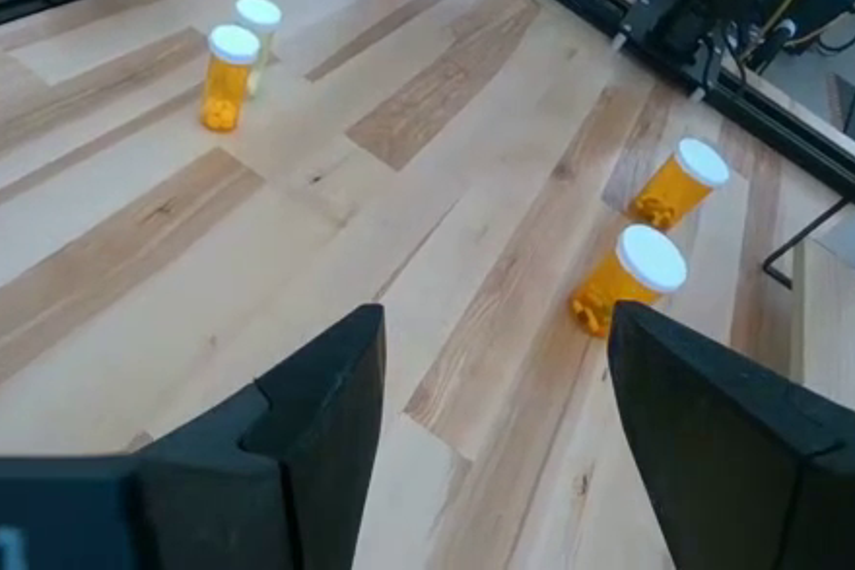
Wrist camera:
Prompt: Which edge of the small orange bottle seen at (x=232, y=43), right or left as the camera sees it, should a person grab to hold it at the end farthest from the gripper?
[1] right [2] left
Response: [2] left

Prompt: Where would you grab the small orange bottle seen at (x=232, y=43), its left or right side, to pull it in toward the middle of the image?
[1] left [2] right
Response: [2] right

